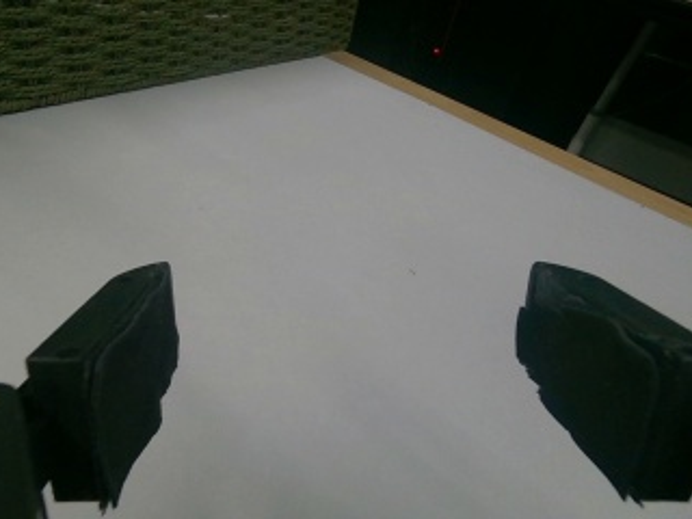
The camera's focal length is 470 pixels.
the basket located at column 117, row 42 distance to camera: 12.6 in
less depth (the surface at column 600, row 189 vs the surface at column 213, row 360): The surface at column 213, row 360
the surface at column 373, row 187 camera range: 12.6 in
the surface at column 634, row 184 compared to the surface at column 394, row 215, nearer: The surface at column 394, row 215
